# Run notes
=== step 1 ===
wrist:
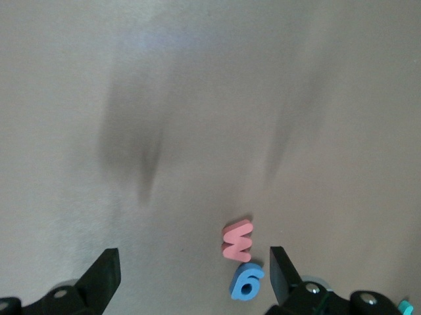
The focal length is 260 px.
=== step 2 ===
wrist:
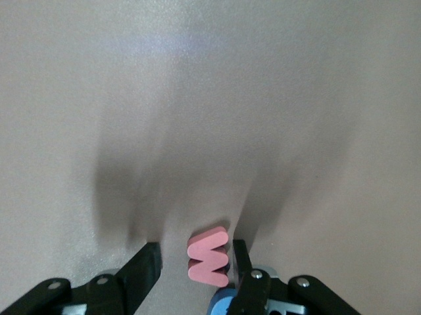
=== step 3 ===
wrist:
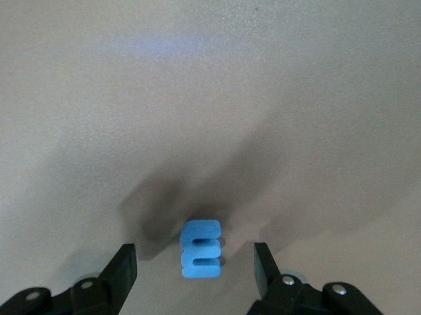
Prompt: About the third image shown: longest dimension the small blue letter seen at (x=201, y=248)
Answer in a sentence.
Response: Lengthwise, the small blue letter seen at (x=201, y=248) comes in at around 3.6 cm.

